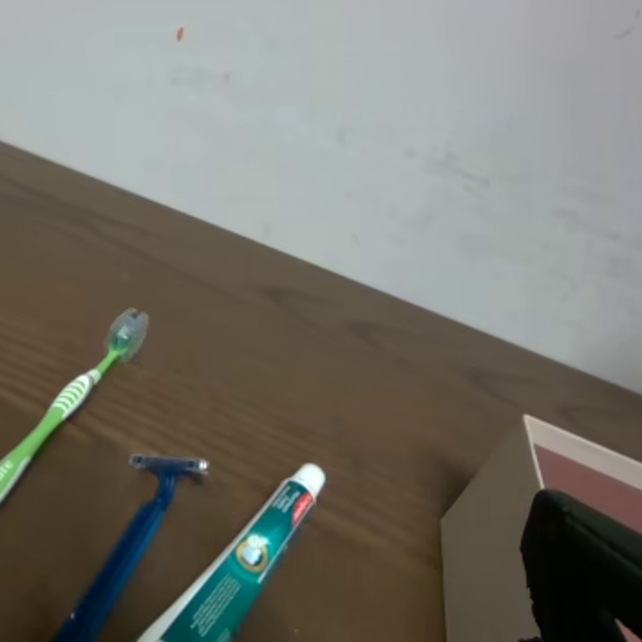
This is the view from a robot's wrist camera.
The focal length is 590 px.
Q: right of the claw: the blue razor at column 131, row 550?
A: no
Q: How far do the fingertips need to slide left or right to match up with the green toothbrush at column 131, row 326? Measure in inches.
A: 2.7 inches to the left
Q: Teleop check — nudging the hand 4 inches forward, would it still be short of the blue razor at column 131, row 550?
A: yes
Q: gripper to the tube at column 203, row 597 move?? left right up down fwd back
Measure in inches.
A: 0.5 inches to the left, then 5.9 inches down, then 4.1 inches forward
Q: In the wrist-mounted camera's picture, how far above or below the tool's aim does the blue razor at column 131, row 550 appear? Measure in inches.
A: 5.7 inches down
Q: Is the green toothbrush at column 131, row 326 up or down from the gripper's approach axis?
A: down
